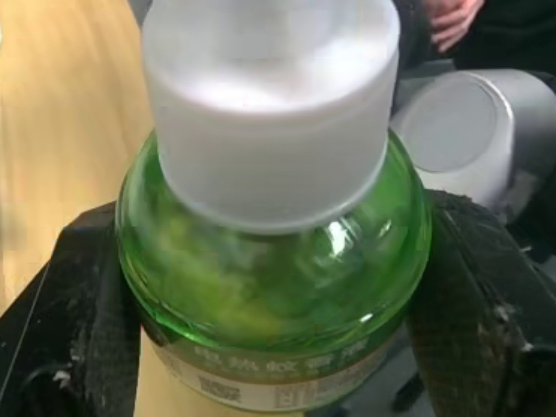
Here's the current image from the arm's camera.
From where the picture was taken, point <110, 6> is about 431 millimeters away.
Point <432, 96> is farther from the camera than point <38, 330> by 267 millimeters.
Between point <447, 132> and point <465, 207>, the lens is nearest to point <465, 207>.
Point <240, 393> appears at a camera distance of 77 millimeters.
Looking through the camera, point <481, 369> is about 70 millimeters away.
